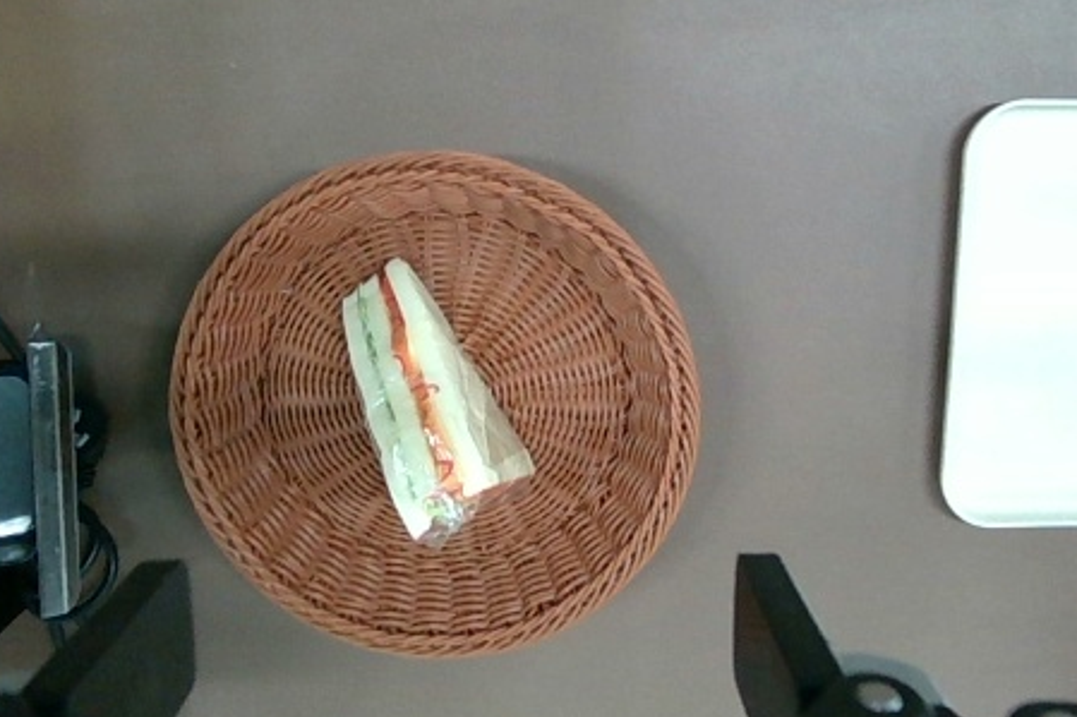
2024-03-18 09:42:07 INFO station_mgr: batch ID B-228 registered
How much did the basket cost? I can't tell the basket's price from the photo.
Determine whether the round reddish-brown basket at (265, 487) or the sandwich at (428, 401) is closer to the camera. Reply in plain English. The sandwich, by the look of it.
What's the distance between the sandwich at (428, 401) and the round reddish-brown basket at (265, 487)? (Unit: cm) Reply in plain English. Close to 15.0 cm.
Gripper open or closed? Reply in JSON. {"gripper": "open"}
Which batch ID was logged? Batch B-228
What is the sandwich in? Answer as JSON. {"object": "sandwich", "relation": "in", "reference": "wicker basket"}
